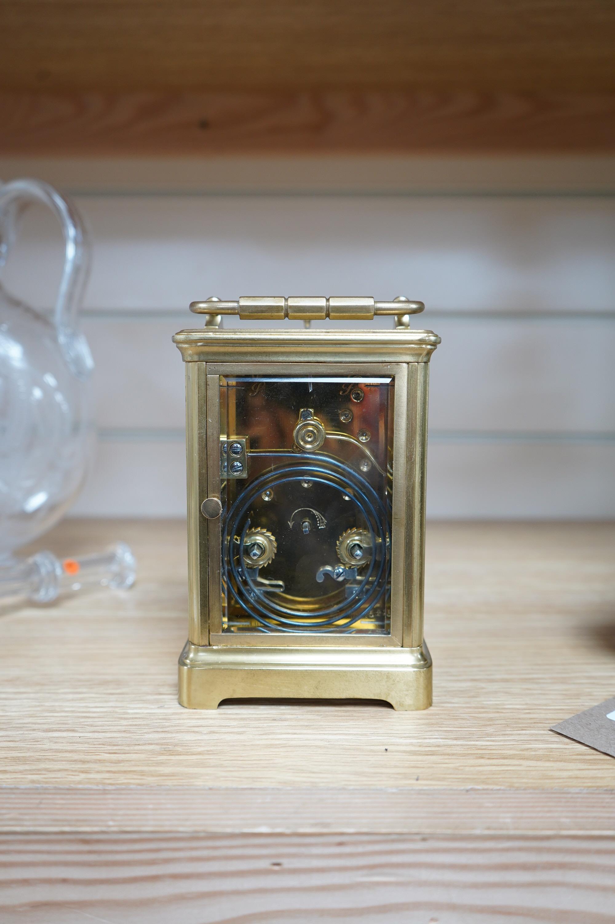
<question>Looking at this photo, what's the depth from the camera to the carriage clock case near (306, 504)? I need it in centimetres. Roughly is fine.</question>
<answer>35 centimetres</answer>
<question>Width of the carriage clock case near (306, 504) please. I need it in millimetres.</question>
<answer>81 millimetres</answer>
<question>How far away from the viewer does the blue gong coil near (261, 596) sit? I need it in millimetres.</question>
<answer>354 millimetres</answer>
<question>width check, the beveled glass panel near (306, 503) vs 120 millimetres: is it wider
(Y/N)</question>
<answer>N</answer>
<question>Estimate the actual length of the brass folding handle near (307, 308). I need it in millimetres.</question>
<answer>79 millimetres</answer>
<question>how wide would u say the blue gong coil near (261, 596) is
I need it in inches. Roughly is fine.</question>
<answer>2 inches</answer>
